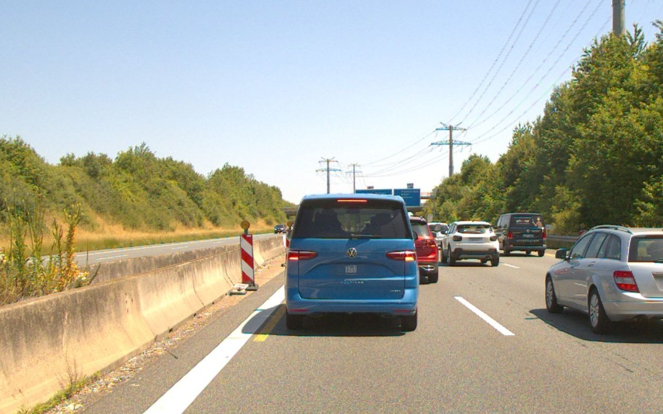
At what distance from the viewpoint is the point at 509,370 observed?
8929mm

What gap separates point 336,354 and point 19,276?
11.6ft

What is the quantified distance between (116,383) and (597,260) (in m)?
7.23

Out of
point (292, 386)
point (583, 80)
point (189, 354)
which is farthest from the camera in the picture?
point (583, 80)

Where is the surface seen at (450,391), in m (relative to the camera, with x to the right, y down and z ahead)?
(1.08, 1.59, 7.76)

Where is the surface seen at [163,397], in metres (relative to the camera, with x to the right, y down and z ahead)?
(-1.46, 1.58, 7.60)

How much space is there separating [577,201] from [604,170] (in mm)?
12177

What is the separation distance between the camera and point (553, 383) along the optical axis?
319 inches

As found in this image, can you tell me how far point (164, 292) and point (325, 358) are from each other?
350 centimetres

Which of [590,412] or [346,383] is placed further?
[346,383]

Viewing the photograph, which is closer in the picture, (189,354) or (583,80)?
(189,354)

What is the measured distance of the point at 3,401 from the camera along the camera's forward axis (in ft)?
20.7

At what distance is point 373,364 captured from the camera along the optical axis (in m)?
9.13

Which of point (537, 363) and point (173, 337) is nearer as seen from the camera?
point (537, 363)

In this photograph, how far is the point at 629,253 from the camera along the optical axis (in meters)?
11.2

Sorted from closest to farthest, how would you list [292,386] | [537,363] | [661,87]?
[292,386] < [537,363] < [661,87]

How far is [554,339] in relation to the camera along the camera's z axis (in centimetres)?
1110

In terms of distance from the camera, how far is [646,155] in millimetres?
47415

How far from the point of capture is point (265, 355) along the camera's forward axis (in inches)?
385

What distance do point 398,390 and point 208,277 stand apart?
9.15m

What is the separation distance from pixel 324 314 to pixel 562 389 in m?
4.96

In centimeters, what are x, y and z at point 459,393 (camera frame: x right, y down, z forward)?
(115, 159, 767)

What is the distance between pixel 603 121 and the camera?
54.6 metres
